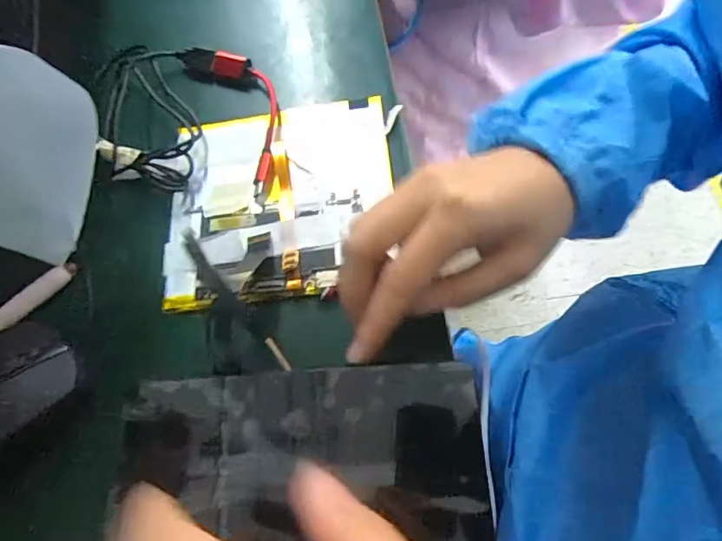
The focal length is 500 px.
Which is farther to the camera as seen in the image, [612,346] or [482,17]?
[482,17]

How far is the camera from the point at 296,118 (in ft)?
1.018

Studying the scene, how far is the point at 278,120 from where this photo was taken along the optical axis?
31.0cm

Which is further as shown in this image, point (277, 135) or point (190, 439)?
point (277, 135)

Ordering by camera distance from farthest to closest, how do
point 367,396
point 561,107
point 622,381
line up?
point 622,381, point 561,107, point 367,396

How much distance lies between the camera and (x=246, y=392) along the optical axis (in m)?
0.216

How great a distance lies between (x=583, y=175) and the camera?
8.80 inches

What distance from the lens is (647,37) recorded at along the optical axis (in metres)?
0.294

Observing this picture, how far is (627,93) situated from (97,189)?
294 mm

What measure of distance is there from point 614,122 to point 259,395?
0.205m

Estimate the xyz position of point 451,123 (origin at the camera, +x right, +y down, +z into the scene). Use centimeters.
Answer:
(12.2, -19.7, 67.5)

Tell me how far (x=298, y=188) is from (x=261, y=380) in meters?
0.117

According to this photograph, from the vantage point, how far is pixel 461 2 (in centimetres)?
55.3

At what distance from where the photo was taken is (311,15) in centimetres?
35.7

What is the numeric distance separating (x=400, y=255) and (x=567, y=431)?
0.195 m

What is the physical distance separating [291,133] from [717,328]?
245mm

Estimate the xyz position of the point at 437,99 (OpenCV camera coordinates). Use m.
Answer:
(0.098, -0.220, 0.645)

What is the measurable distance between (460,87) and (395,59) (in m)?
0.088

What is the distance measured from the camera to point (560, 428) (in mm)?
321

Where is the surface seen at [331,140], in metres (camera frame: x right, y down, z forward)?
(-0.017, -0.078, 0.302)

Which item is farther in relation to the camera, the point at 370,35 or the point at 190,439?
the point at 370,35

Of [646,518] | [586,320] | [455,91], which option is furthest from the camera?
[455,91]

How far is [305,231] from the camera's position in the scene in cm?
27.3
